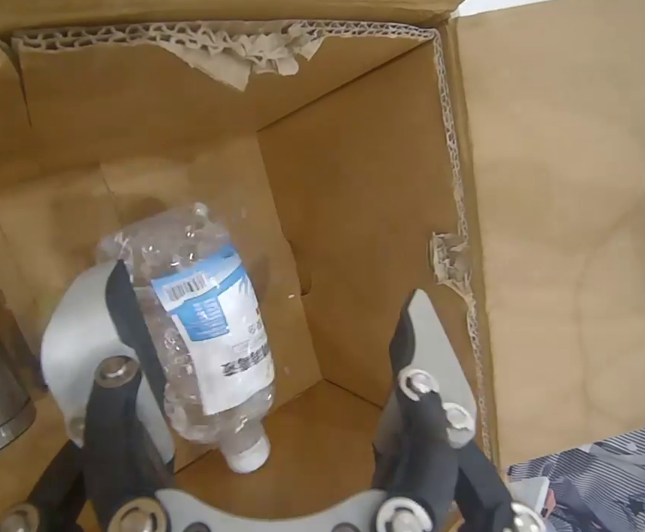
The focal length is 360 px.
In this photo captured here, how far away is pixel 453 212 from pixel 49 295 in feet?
0.742

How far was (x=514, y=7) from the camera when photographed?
15.3cm

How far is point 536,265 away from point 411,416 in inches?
5.13

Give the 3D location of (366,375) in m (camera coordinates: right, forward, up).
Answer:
(0.033, 0.272, -0.082)

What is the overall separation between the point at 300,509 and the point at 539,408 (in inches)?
5.79

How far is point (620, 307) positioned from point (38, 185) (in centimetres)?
31.8

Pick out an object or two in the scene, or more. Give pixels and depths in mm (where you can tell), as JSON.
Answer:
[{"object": "box", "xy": [576, 197], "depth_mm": 174}, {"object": "clear plastic bottle", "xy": [202, 325]}]

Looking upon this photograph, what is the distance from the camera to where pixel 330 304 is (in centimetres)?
27.7

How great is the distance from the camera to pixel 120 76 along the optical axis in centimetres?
9.9

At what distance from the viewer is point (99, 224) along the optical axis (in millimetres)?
210

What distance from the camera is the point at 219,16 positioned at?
9.4 centimetres

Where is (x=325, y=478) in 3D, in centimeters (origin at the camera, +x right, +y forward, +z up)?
(0.2, 22.4, -13.7)

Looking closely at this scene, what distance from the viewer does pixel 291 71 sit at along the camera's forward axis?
0.125m

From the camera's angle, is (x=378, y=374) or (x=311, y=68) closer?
(x=311, y=68)

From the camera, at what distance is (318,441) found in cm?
25.6

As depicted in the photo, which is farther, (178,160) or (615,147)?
(178,160)

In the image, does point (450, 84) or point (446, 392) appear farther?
point (450, 84)

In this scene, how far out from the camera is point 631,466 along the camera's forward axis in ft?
1.844
